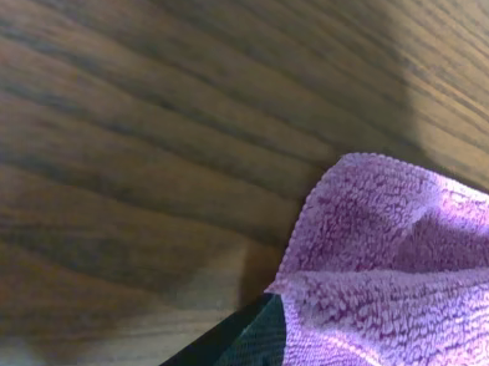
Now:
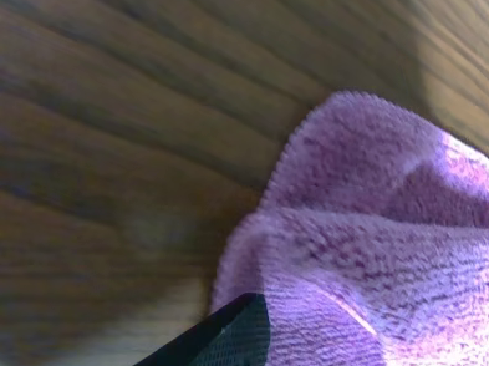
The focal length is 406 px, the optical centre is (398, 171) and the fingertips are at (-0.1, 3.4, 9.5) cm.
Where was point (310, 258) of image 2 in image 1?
[331, 321]
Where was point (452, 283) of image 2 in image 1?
[464, 331]
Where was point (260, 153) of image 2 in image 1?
[280, 214]
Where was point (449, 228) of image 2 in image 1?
[460, 273]
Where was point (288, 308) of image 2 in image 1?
[309, 356]
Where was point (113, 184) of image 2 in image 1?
[154, 254]
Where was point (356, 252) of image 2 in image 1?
[373, 314]
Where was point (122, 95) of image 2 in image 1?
[159, 175]
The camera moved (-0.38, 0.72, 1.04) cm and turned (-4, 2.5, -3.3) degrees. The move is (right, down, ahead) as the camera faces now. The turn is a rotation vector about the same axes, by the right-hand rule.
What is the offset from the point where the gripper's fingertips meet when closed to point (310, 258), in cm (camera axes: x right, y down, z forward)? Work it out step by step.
Match in image 1: (331, 321)
Lens distortion: too large to triangulate
Estimated depth: about 10.5 cm
Right of the camera = (x - centre x) * depth / focal length = (310 - 398) * 10.5 / 406 = -2.3 cm
Down from the camera = (y - centre y) * depth / focal length = (258 - 171) * 10.5 / 406 = 2.2 cm
Offset = (right, down, depth) - fingertips = (-2.3, 2.2, 10.5) - (-0.1, 3.4, 9.5) = (-2.2, -1.2, 1.0) cm
Would the fingertips close on that exact spot? maybe
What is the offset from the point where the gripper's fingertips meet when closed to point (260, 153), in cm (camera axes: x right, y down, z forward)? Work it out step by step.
Match in image 1: (280, 214)
Lens distortion: small
Without the rotation = (280, 214) rotated by (4, -2.5, 3.3) degrees = (260, 178)
Parallax in y = 178 - 153 = 25 px
Pixels from centre = 178 - 171 = 7 px
Depth = (focal length * move down - pixels from centre * move ahead) / parallax = (406 * 0.72 - 7 * 1.04) / 25 = (292.32 - 7.28) / 25 = 285.04 / 25 = 11.4 cm
Right of the camera = (x - centre x) * depth / focal length = (260 - 398) * 11.4 / 406 = -3.9 cm
Down from the camera = (y - centre y) * depth / focal length = (153 - 171) * 11.4 / 406 = -0.5 cm
Offset = (right, down, depth) - fingertips = (-3.9, -0.5, 11.4) - (-0.1, 3.4, 9.5) = (-3.8, -3.9, 1.9) cm
Would the fingertips close on that exact spot? no
